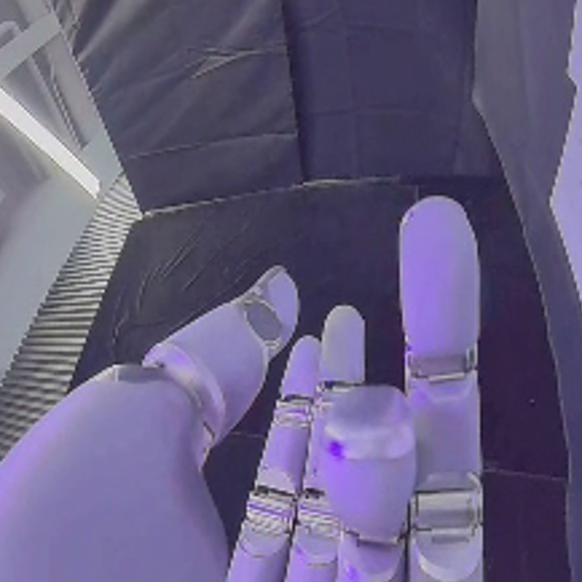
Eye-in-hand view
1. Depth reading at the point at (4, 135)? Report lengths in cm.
182
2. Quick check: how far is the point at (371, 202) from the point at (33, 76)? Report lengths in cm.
233
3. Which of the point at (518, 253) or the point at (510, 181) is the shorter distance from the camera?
point at (510, 181)
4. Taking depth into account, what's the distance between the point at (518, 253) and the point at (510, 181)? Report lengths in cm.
66
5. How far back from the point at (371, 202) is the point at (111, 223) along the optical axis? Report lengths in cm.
40
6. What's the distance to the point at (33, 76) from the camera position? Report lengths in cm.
206
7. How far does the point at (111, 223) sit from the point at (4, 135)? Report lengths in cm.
104
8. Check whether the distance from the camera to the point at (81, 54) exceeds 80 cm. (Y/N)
Y.
